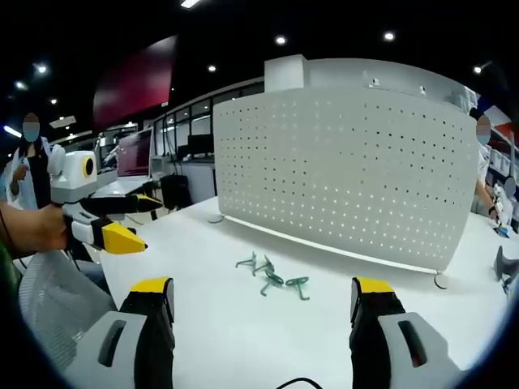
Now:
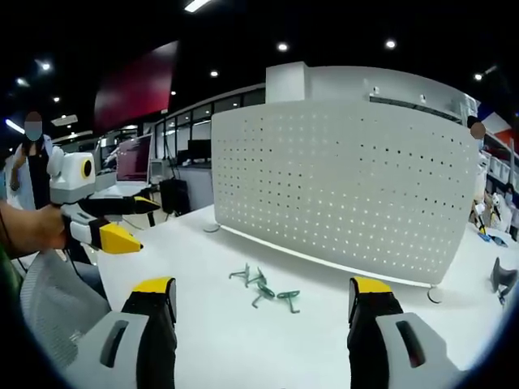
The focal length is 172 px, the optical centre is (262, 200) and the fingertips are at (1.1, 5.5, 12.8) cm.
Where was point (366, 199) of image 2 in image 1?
[371, 184]
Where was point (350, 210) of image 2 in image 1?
[356, 195]
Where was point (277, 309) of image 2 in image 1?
[286, 296]
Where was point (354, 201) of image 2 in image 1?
[360, 186]
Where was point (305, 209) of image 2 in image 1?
[310, 195]
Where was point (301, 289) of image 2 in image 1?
[310, 275]
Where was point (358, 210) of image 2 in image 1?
[363, 195]
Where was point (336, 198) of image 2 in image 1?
[342, 183]
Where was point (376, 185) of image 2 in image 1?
[381, 169]
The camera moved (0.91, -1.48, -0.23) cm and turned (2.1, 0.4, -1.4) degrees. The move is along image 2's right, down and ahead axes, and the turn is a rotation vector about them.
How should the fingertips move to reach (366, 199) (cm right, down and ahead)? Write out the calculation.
In image 1: (371, 184)
Lens distortion: too large to triangulate
Depth ≈ 29.5 cm
Right of the camera ≈ 20.6 cm
Down from the camera ≈ -0.2 cm
Offset = (right, down, depth) - fingertips = (20.6, -0.2, 29.5) - (1.1, 5.5, 12.8) = (19.5, -5.7, 16.7) cm
Would the fingertips close on that exact spot? no
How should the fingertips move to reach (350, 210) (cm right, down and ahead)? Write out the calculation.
In image 1: (356, 195)
Lens distortion: too large to triangulate
Depth ≈ 31.8 cm
Right of the camera ≈ 18.1 cm
Down from the camera ≈ 2.0 cm
Offset = (right, down, depth) - fingertips = (18.1, 2.0, 31.8) - (1.1, 5.5, 12.8) = (17.0, -3.5, 19.0) cm
Would the fingertips close on that exact spot? no
